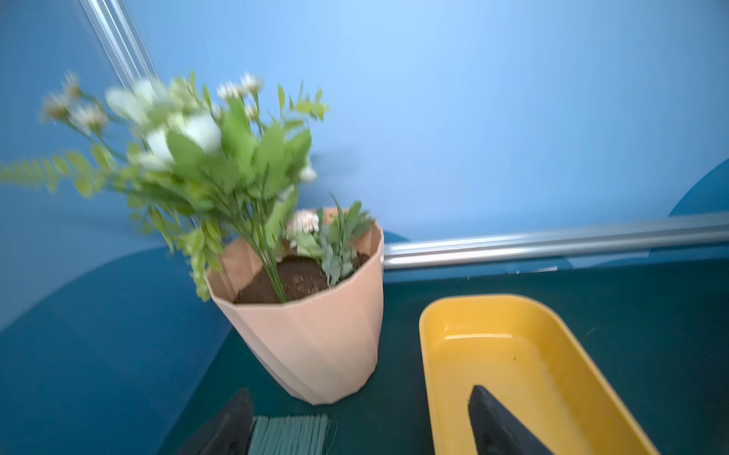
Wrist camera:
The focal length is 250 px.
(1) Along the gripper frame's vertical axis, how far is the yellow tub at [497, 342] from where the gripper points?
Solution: Down 18.1cm
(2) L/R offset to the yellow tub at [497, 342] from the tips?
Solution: Right 18.5cm
